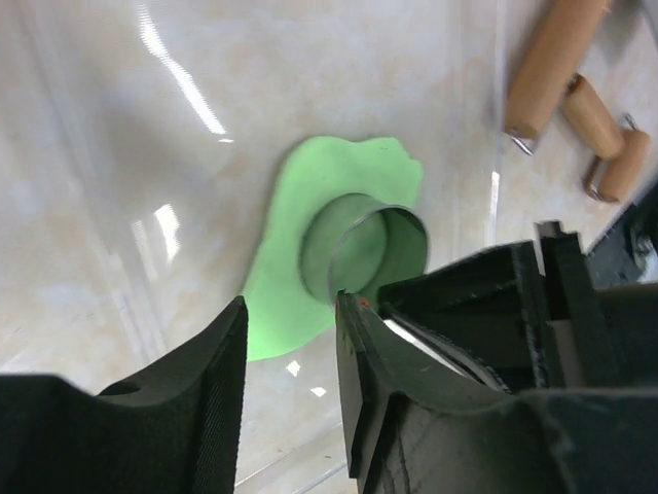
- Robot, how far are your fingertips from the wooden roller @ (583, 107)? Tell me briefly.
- Around 29.2 cm, I'd say.
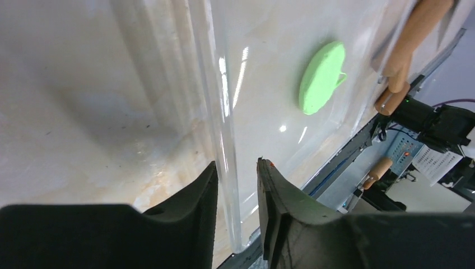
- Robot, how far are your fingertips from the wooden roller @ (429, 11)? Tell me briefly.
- Around 30.2 cm, I'd say.
